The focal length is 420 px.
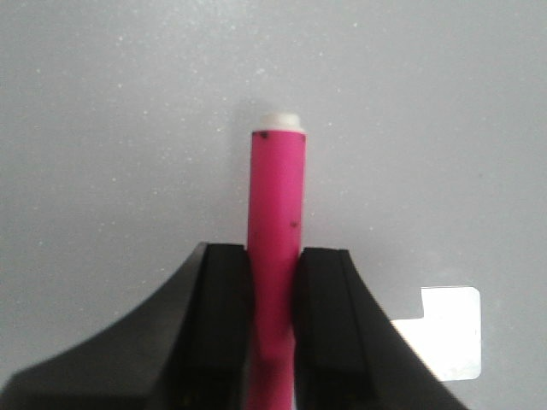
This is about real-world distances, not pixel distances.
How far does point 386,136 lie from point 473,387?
0.309 ft

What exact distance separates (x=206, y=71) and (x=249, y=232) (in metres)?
0.062

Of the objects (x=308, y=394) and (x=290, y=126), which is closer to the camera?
(x=308, y=394)

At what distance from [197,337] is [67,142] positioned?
92mm

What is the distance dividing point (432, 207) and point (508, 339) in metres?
0.055

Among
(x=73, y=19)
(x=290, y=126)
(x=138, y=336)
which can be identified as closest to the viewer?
(x=138, y=336)

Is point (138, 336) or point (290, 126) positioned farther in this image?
point (290, 126)

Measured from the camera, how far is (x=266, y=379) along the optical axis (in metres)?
0.112

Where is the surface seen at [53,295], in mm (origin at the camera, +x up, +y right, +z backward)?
(-37, -74, -143)

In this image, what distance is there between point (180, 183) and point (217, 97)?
0.032 meters

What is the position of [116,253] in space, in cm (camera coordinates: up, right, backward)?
(-2.3, -5.3, -14.3)

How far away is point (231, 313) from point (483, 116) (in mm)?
113

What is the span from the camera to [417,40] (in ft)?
0.475

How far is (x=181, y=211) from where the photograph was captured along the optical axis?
0.143 m

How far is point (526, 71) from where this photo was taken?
0.482ft

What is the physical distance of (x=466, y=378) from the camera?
0.491 feet

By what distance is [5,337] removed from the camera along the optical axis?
0.142 meters

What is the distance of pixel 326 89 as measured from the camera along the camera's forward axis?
0.473ft

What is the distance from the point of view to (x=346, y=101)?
0.145m

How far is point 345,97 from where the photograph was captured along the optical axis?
0.145m

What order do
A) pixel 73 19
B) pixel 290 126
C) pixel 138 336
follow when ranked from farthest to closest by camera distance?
pixel 73 19 > pixel 290 126 > pixel 138 336

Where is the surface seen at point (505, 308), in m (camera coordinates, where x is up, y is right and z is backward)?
(-0.043, 0.082, -0.150)

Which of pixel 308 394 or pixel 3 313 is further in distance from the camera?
pixel 3 313
